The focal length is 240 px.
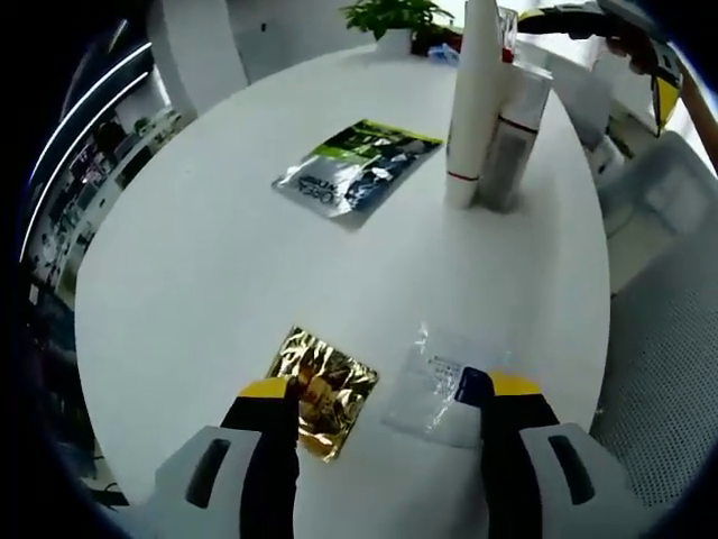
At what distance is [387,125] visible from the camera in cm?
26.2

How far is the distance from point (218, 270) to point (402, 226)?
162 mm

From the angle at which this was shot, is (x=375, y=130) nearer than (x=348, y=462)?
No

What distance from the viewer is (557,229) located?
0.554 feet

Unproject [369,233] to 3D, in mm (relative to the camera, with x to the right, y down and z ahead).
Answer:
(-9, -33, 176)

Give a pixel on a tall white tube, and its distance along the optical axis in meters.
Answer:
(471,101), 0.101 meters

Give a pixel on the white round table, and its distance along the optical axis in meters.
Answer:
[214, 224], 0.202 meters

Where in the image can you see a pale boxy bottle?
[514, 136]

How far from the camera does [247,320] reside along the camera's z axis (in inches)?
5.84

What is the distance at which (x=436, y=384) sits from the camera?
122 millimetres

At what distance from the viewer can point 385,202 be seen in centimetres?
19.1

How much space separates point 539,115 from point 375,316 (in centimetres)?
16.6

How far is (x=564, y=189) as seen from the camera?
0.640 feet

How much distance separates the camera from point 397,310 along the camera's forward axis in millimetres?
146

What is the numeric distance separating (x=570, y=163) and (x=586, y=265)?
184 millimetres

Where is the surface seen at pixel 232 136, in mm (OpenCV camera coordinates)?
(-277, -261, 319)

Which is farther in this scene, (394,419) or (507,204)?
(507,204)

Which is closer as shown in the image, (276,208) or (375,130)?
(276,208)

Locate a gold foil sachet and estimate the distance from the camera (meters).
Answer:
(320, 376), 0.129 meters

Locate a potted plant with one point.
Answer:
[393,17]

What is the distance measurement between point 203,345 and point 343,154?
0.225 m

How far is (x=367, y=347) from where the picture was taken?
0.446 ft
